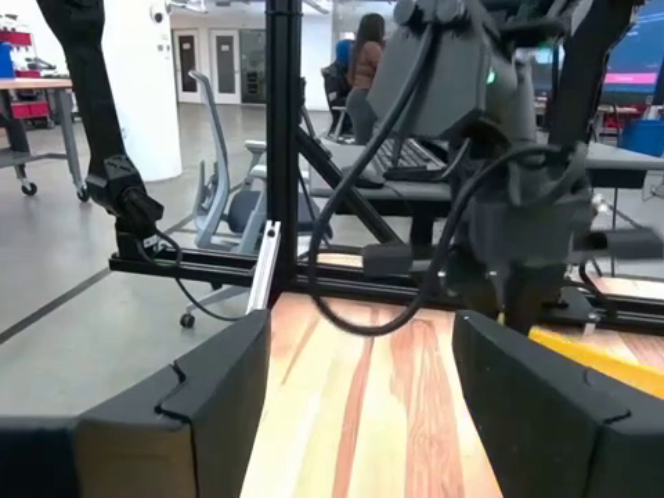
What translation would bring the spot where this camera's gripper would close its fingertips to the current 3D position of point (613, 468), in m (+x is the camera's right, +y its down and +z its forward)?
(0.028, 0.008, -0.053)

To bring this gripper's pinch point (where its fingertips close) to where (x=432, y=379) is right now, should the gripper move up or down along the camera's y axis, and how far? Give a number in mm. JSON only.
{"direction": "down", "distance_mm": 122}

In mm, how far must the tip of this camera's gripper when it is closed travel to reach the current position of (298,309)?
512

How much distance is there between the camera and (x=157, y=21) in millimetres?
3646

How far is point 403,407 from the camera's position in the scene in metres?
0.443

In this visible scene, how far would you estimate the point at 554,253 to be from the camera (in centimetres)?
27.8

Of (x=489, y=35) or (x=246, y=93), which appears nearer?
(x=489, y=35)

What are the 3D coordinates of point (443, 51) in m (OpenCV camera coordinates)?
(0.057, -0.101, 0.231)

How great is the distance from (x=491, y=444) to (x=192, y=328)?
6.958ft

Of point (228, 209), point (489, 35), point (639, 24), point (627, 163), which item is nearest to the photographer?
point (489, 35)

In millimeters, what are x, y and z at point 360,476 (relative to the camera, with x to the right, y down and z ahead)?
(23, 186, 364)

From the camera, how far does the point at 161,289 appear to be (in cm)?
240.2

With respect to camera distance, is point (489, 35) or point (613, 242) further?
point (613, 242)

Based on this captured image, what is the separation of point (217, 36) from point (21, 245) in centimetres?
290.8

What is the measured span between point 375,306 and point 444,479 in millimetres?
288

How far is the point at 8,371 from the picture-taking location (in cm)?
171.3

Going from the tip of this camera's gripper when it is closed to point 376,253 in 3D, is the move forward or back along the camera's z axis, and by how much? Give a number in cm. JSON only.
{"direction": "forward", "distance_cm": 18.4}

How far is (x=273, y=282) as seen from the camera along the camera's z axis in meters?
0.639

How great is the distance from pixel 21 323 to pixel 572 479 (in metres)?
2.489

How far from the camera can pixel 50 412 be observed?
4.994 ft

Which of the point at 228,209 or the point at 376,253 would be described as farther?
the point at 228,209

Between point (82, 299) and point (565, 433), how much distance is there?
101.52 inches

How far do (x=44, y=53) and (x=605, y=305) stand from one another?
5075mm

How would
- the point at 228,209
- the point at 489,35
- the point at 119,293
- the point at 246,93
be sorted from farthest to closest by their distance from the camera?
the point at 246,93
the point at 119,293
the point at 228,209
the point at 489,35

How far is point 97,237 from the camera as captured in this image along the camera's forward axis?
306.1 cm

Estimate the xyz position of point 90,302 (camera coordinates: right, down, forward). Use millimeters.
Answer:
(-1231, 271, 2241)

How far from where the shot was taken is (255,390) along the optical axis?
89mm
